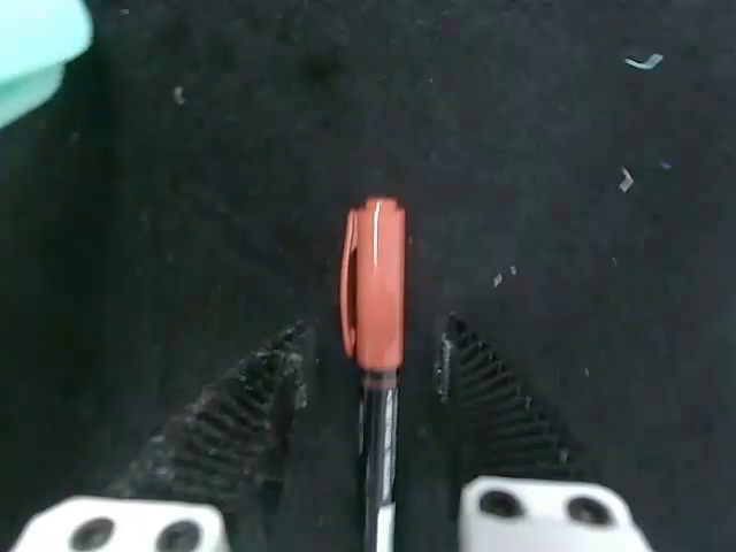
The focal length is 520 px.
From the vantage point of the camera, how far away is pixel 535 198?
13.8 centimetres

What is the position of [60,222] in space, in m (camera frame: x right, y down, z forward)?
(-0.071, -0.011, 0.124)

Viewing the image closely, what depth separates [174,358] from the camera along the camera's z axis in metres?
0.134

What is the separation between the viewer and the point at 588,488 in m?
0.080

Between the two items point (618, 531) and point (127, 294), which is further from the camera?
point (127, 294)

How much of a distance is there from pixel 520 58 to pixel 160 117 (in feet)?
0.290

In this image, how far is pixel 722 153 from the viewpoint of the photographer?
0.142 metres

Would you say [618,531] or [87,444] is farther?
[87,444]

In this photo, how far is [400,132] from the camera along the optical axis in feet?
0.426

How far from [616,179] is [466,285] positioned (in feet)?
0.160

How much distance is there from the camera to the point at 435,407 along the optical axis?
0.146 meters

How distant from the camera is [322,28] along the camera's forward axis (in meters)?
0.123

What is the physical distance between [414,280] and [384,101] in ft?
0.150

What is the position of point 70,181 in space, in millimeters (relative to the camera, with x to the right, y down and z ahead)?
(-68, -21, 123)

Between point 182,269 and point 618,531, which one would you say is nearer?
point 618,531

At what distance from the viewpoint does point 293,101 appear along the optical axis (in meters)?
0.126

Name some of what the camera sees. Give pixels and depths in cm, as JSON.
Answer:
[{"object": "red-capped pen", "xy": [374, 276], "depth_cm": 12.5}]

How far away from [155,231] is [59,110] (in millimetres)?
34
